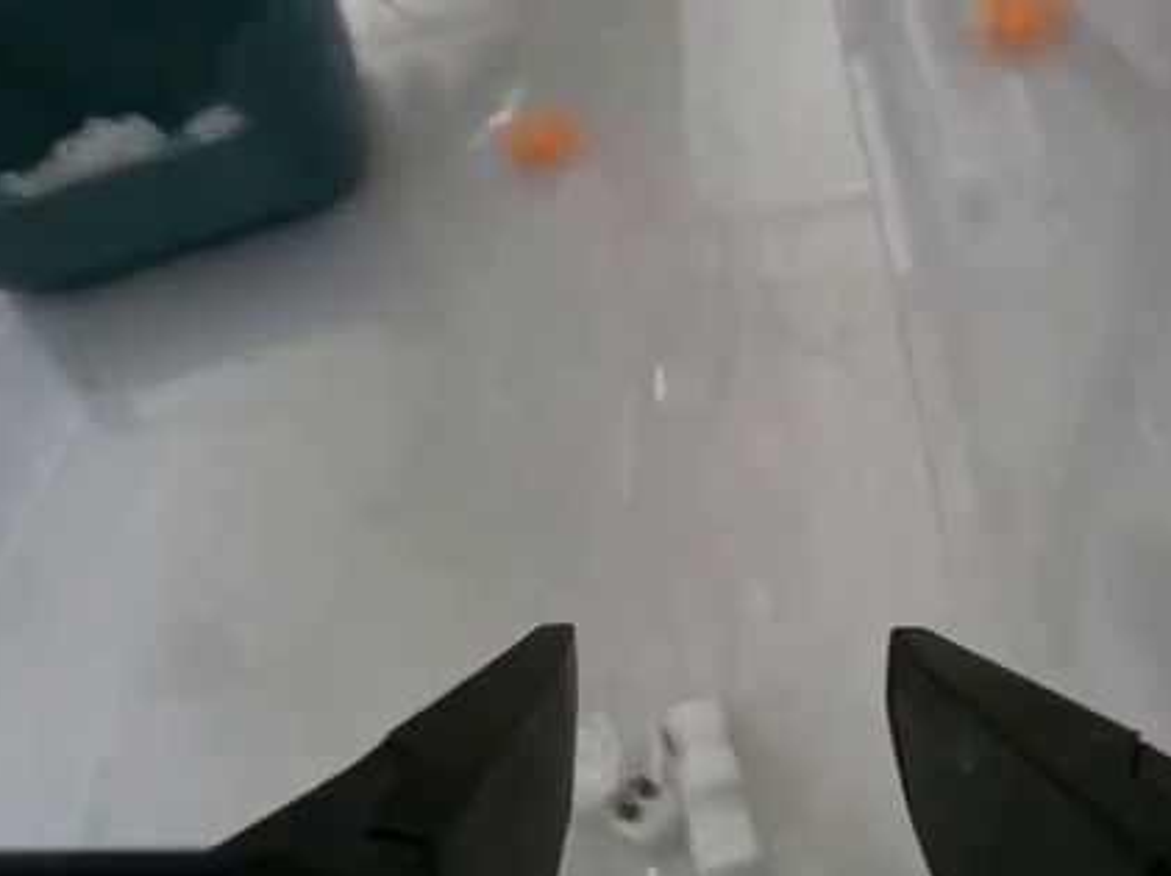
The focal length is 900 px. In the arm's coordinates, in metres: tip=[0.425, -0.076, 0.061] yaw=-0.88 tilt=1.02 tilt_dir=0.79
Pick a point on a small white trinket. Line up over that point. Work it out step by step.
Small white trinket: pixel (696, 793)
Where the gripper would land: (772, 826)
Offset right in the picture ≈ -0.013 m
Offset up in the picture ≈ 0.005 m
Picture right, in the arm's axes = (cos(yaw), sin(yaw)) = (cos(-0.88), sin(-0.88)) = (0.637, -0.771)
Picture up, in the arm's axes = (-sin(yaw), cos(yaw)) = (0.771, 0.637)
Move = offset right · picture right + offset up · picture up = -0.013 · (0.637, -0.771) + 0.005 · (0.771, 0.637) = (-0.004, 0.013) m
Target = tip + move = (0.425, -0.076) + (-0.004, 0.013) = (0.421, -0.063) m
Length of the move = √((-0.004)² + 0.013²) = 0.014 m
Lined up before the move (within 0.02 m)? 0.014 < 0.02, so yes
